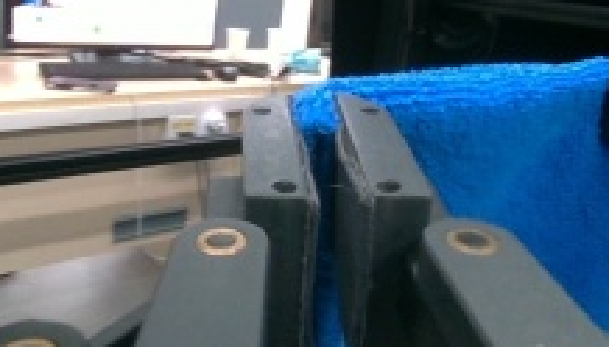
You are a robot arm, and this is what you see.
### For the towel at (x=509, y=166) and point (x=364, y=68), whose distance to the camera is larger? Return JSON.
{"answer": "point (x=364, y=68)"}

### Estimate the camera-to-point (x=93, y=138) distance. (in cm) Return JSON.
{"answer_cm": 134}

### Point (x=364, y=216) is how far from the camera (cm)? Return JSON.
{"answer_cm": 8}

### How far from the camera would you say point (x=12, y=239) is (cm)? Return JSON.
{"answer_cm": 135}

